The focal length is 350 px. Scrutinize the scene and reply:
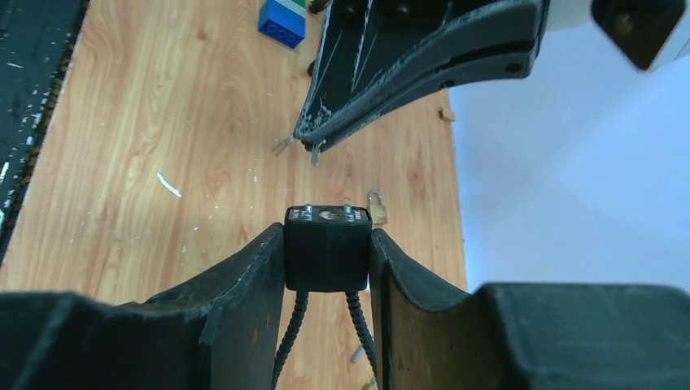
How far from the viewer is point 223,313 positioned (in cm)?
6.8

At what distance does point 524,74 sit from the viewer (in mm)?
172

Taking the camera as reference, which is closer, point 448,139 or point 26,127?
point 26,127

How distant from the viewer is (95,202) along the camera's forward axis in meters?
0.329

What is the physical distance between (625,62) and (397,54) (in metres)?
0.669

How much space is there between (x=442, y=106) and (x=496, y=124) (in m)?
0.134

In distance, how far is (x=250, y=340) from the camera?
0.088 meters

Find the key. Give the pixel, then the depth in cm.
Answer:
(314, 151), 18.4 cm

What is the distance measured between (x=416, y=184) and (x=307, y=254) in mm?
577

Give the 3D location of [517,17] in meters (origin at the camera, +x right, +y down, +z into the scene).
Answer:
(0.072, -0.072, 0.142)

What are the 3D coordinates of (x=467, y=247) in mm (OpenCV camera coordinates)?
(273, 118, 755)

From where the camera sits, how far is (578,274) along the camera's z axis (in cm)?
59.0

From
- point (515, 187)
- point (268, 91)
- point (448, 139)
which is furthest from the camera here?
point (448, 139)

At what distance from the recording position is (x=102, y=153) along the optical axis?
34.3 centimetres

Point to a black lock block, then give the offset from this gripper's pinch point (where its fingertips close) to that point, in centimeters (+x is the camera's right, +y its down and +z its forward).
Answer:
(327, 256), offset (0.1, 0.6, -1.7)

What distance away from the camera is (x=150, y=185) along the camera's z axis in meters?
0.365

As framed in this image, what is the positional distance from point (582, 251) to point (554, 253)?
4.3 centimetres

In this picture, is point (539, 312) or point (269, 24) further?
point (269, 24)

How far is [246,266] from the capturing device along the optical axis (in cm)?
9.9
